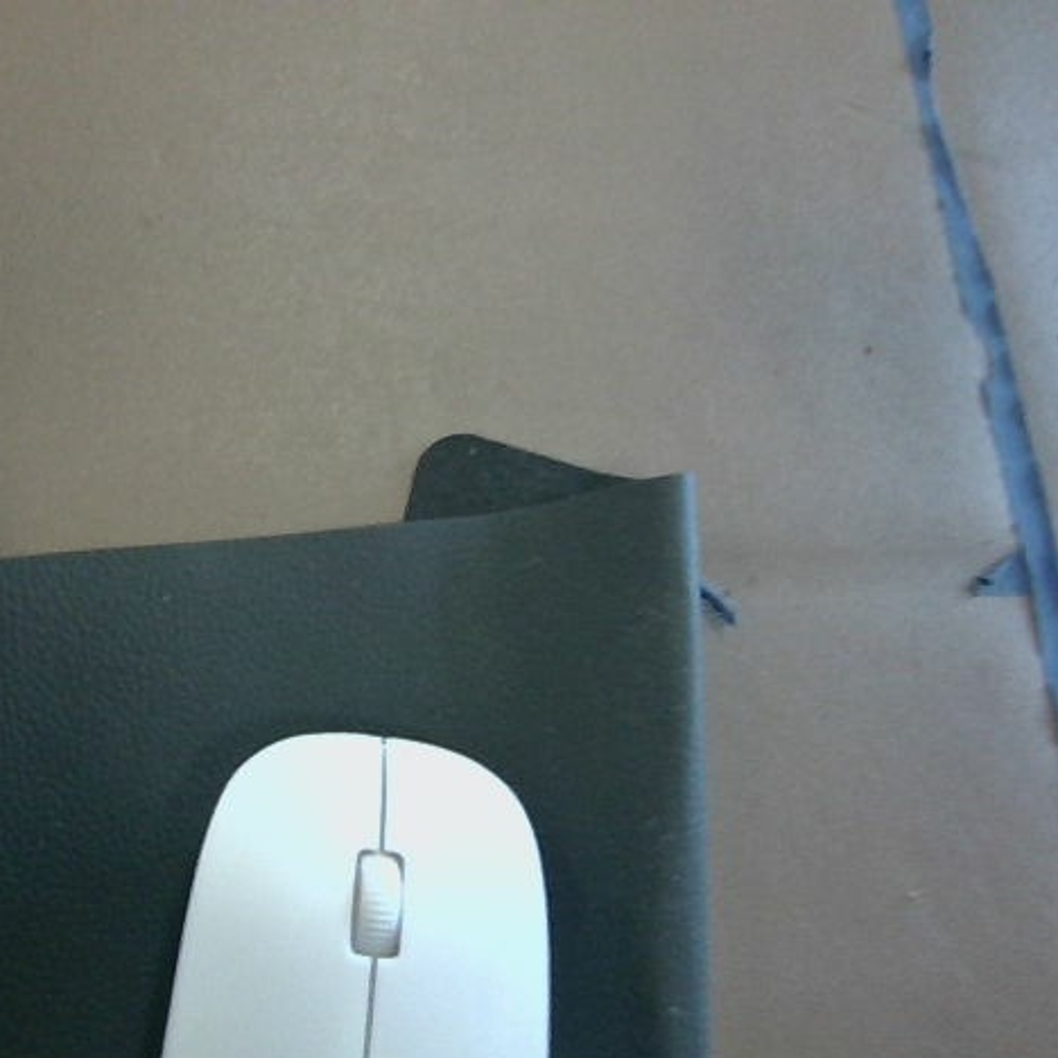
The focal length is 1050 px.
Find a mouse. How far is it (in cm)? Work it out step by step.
Pixel: (367, 939)
Edges: (188, 908), (545, 908)
Size in the image = 545 - 188 = 357 px
Physical size ≈ 5.6 cm
Distance from the camera = focal length * physical size / size in the image = 1050 * 5.6 / 357 = 16.5 cm
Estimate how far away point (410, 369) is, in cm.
21.6
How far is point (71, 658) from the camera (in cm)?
18.4
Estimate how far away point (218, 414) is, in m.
0.205
